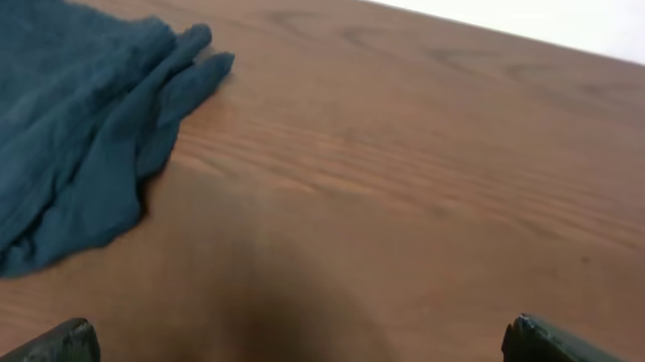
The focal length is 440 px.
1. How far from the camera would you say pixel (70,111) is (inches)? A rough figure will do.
About 11 inches.
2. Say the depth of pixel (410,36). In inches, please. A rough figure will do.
About 20 inches.
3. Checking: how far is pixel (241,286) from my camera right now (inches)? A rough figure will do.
About 10 inches.
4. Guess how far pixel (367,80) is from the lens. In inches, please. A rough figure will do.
About 17 inches.
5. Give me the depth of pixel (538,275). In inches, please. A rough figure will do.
About 13 inches.
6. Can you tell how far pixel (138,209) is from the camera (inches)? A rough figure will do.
About 11 inches.
